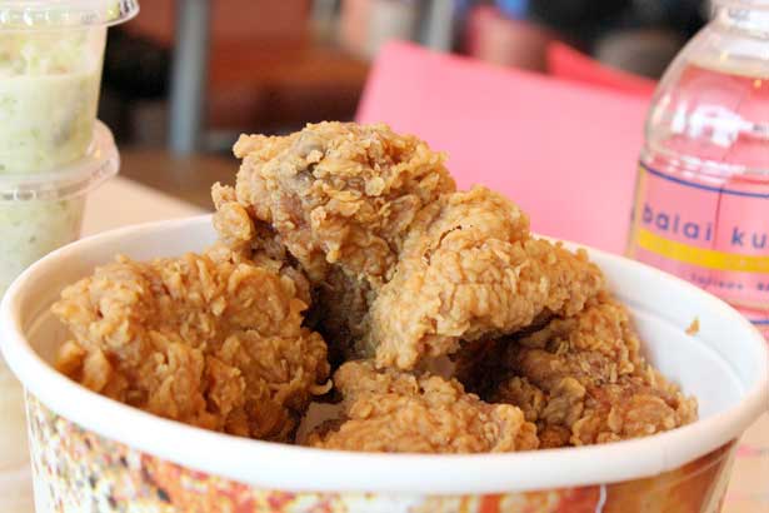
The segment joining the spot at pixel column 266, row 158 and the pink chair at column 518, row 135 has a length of 36.0 in.
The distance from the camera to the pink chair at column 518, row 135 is 75.5 in.
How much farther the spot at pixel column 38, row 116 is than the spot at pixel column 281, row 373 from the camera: 7.8 in.
